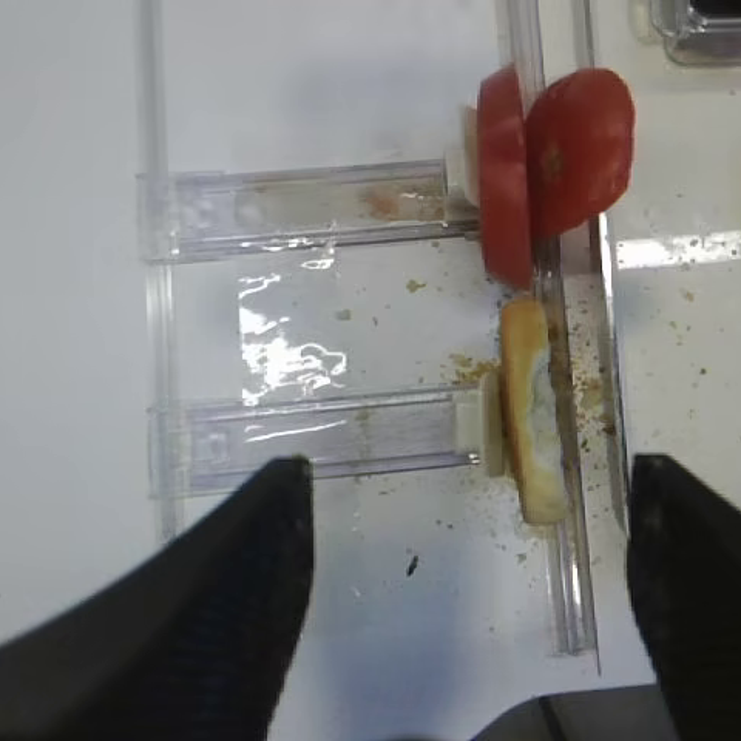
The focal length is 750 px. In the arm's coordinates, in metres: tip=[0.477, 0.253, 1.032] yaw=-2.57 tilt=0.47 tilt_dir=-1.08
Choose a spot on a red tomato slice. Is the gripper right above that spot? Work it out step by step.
Red tomato slice: at (579, 122)
Where the gripper would land: (446, 442)
Offset right in the picture ≈ 0.049 m
Offset up in the picture ≈ 0.120 m
Picture right, in the arm's axes = (cos(yaw), sin(yaw)) = (cos(-2.57), sin(-2.57)) = (-0.841, -0.541)
Picture up, in the arm's axes = (-sin(yaw), cos(yaw)) = (0.541, -0.841)
Move = offset right · picture right + offset up · picture up = 0.049 · (-0.841, -0.541) + 0.120 · (0.541, -0.841) = (0.024, -0.127) m
Goal = tip + move = (0.477, 0.253) + (0.024, -0.127) = (0.501, 0.126) m
Distance to move = √(0.024² + (-0.127)²) = 0.129 m
Lined up (within 0.02 m)? 0.129 ≥ 0.02, so no
